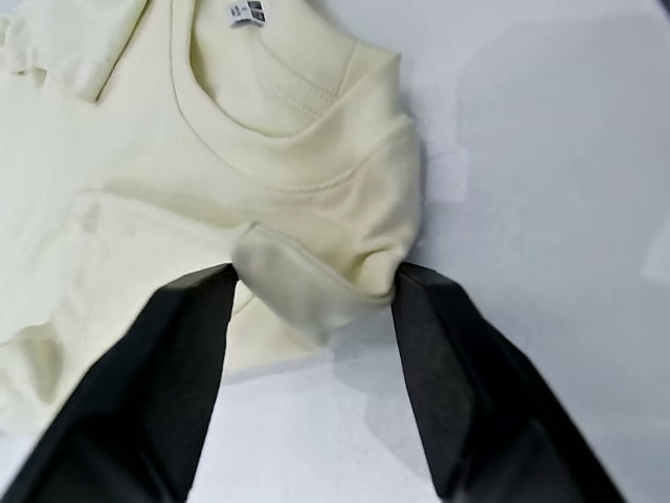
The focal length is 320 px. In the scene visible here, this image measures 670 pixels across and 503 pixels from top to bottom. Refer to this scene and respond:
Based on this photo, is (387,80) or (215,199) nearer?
(387,80)

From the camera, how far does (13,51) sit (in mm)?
234

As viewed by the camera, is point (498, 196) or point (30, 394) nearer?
point (498, 196)

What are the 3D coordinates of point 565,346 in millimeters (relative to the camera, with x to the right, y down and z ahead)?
(64, 22, 88)

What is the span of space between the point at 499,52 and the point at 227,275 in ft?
0.34

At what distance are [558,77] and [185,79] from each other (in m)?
0.14

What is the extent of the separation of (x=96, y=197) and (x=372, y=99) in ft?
0.49

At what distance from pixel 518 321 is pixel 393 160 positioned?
0.06 metres

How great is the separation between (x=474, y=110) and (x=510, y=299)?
0.193 feet

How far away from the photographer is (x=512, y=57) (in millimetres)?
94

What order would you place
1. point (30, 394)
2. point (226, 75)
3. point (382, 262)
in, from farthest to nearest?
point (30, 394), point (226, 75), point (382, 262)

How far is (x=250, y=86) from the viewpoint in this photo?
119 millimetres

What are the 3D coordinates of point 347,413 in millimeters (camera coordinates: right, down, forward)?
(5, 54, 116)

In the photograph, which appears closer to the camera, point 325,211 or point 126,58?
point 325,211

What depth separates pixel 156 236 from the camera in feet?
0.46

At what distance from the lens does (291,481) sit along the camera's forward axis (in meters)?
0.12

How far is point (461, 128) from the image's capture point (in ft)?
0.33

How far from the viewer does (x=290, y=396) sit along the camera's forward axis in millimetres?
126

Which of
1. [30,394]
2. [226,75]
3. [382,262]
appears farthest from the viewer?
[30,394]

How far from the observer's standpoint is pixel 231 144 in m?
0.12

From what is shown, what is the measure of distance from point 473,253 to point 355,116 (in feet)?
0.18

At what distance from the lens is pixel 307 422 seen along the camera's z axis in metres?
0.12

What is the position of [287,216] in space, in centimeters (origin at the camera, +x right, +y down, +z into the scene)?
(-1.6, -1.7, 10.8)
